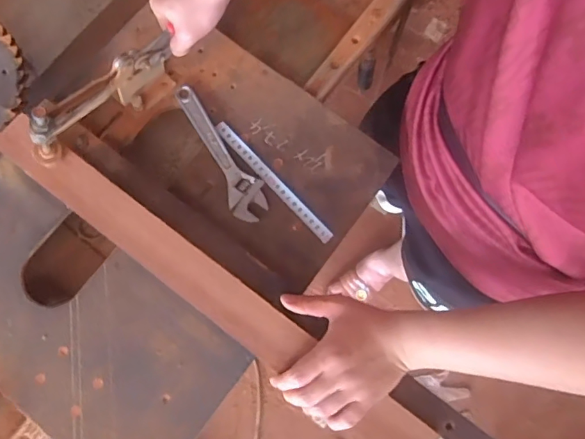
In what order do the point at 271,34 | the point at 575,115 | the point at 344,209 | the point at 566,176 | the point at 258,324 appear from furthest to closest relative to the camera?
the point at 271,34
the point at 344,209
the point at 258,324
the point at 566,176
the point at 575,115

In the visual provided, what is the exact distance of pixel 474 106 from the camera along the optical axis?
433mm

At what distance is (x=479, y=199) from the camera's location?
1.722 ft

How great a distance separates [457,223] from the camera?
57.2 cm

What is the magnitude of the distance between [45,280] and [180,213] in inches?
7.86

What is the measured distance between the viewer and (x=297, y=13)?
723 millimetres

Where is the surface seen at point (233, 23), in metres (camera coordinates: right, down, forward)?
(-0.088, -0.293, 0.711)

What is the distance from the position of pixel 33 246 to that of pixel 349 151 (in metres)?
0.406

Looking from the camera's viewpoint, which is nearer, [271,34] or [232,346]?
[232,346]

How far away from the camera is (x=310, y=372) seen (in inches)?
19.94

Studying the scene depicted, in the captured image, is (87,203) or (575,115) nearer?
(575,115)

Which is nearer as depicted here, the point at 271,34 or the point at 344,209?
the point at 344,209

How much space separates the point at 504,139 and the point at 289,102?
30.4cm

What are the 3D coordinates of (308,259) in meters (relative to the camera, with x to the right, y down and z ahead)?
(0.017, 0.046, 0.586)

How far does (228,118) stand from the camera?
0.625 metres

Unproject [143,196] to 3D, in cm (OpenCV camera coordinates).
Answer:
(-17.7, -2.7, 56.1)

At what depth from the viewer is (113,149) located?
1.881 feet

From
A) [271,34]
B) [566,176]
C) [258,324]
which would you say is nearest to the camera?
[566,176]

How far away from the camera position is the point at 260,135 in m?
0.620

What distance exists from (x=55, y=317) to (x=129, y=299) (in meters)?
0.087

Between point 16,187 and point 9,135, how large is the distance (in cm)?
6.5

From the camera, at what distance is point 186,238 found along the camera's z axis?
54.8 cm

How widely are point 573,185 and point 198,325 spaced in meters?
0.396
